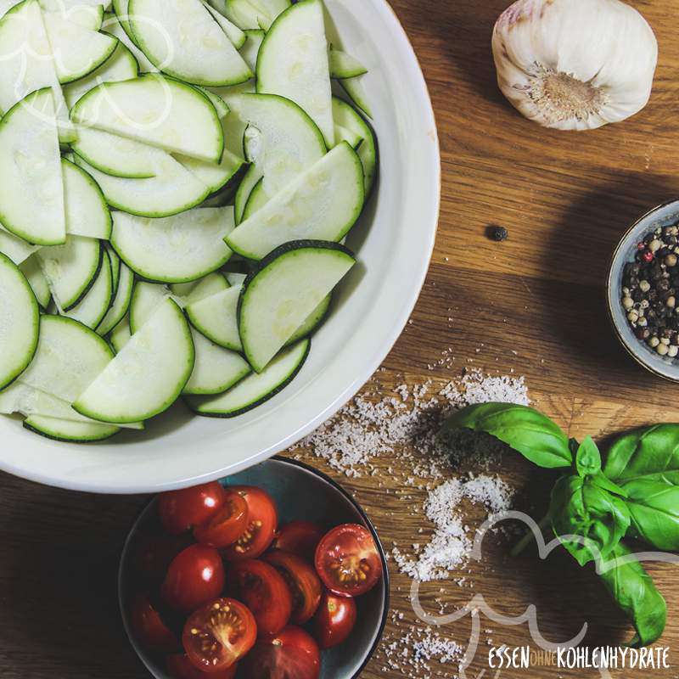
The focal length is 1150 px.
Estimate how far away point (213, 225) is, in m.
0.364
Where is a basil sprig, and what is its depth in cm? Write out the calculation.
Pixel: (601, 498)
Edge pixels: (506, 403), (665, 617)
Size in the image = √((665 − 506)² + (617 − 403)²) = 267 px
Actual size ≈ 9.5 cm
Distance = focal length × actual size / size in the image = 1150 × 9.5 / 267 = 40.9 cm
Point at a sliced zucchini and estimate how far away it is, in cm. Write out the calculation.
Pixel: (155, 115)
Edge pixels: (81, 98), (221, 132)
Size in the image = √((221 − 81)² + (132 − 98)²) = 144 px
Actual size ≈ 4.4 cm
Distance = focal length × actual size / size in the image = 1150 × 4.4 / 144 = 35.1 cm
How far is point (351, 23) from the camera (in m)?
0.350
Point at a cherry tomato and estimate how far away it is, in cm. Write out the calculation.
Pixel: (261, 593)
Edge pixels: (238, 562), (284, 625)
Size in the image = √((284 − 238)² + (625 − 562)²) = 78 px
Actual size ≈ 2.8 cm
Distance = focal length × actual size / size in the image = 1150 × 2.8 / 78 = 41.3 cm
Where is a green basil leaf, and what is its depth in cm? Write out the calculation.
Pixel: (517, 430)
Edge pixels: (459, 410), (569, 451)
Size in the image = √((569 − 459)² + (451 − 410)²) = 117 px
Actual size ≈ 4.2 cm
Distance = focal length × actual size / size in the image = 1150 × 4.2 / 117 = 41.3 cm
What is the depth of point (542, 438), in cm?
40.6
